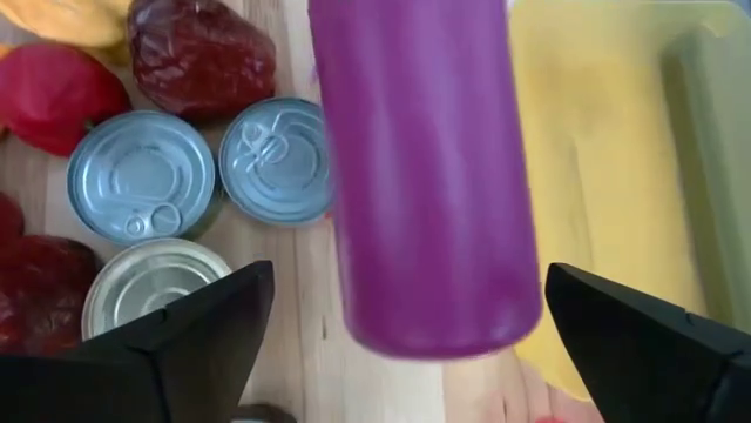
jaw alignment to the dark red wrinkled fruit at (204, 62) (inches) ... left 4.4 and up 2.3
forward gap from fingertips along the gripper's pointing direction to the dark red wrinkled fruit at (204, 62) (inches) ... 5.7
